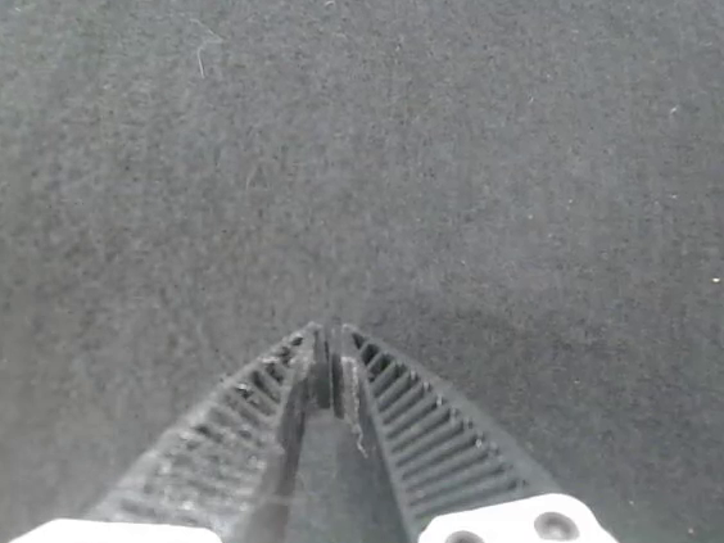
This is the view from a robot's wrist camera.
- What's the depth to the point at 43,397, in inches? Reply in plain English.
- Approximately 6 inches.
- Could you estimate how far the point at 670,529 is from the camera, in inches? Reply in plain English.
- Its depth is about 5 inches.
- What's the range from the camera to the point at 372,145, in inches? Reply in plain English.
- About 6 inches.
